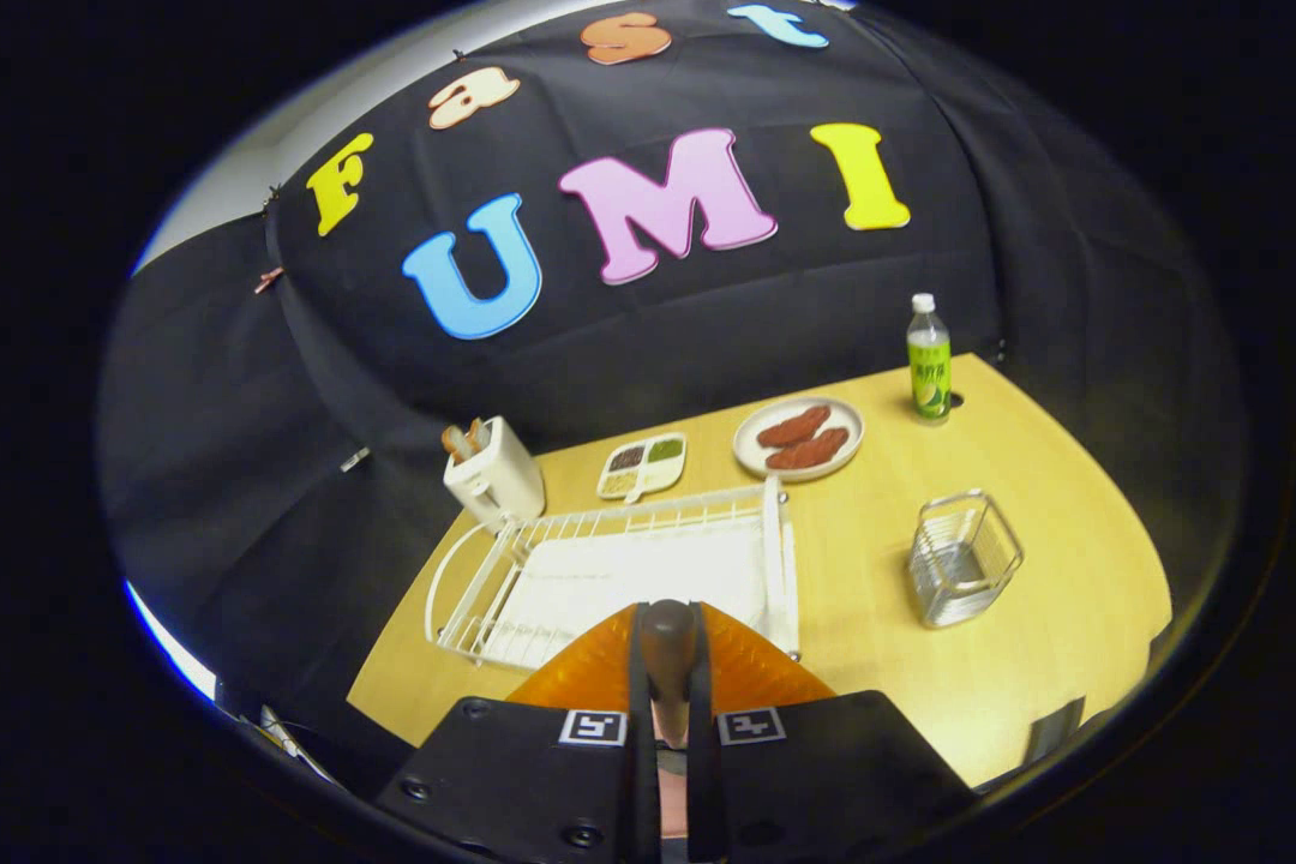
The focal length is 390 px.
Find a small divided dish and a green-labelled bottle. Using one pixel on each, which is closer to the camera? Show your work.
Small divided dish: pixel (642, 466), depth: about 67.2 cm
Green-labelled bottle: pixel (929, 360), depth: about 43.5 cm
Compare the depths: 43.5 < 67.2
Closer: green-labelled bottle
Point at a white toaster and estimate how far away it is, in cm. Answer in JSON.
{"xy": [493, 474], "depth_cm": 59.3}
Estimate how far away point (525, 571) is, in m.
0.546
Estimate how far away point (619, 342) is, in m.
0.760
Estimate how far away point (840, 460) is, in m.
0.483
